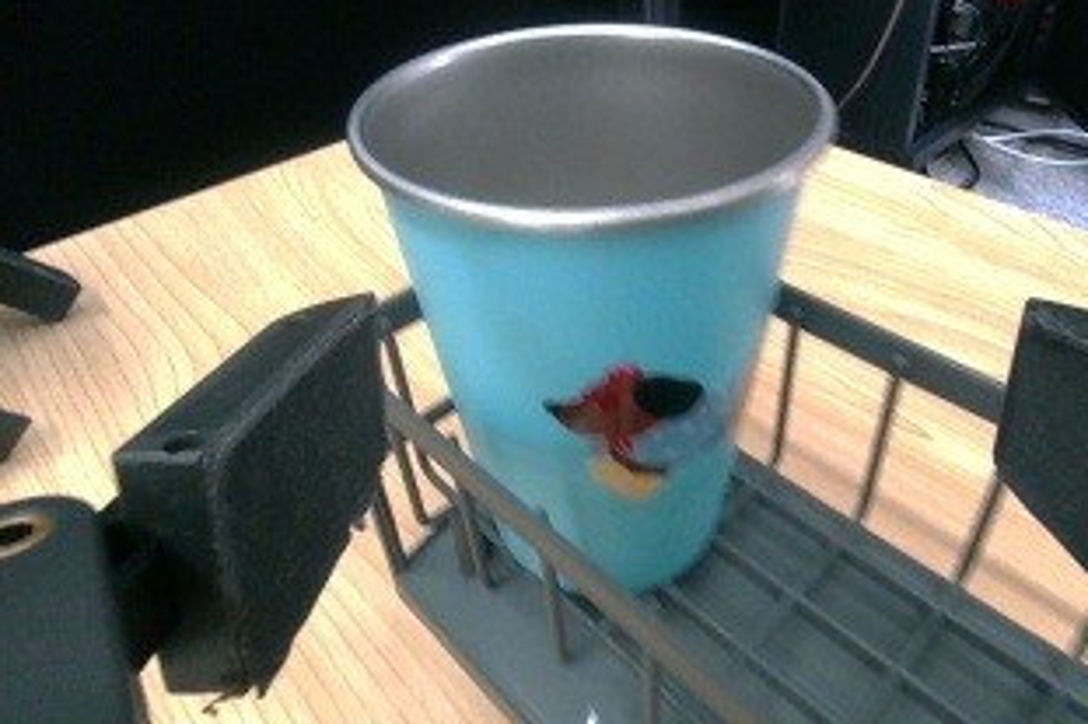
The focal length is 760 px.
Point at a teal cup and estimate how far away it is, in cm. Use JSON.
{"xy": [585, 155], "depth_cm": 18.2}
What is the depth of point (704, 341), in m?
0.13
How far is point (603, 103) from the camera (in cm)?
17.7
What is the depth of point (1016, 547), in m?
0.24
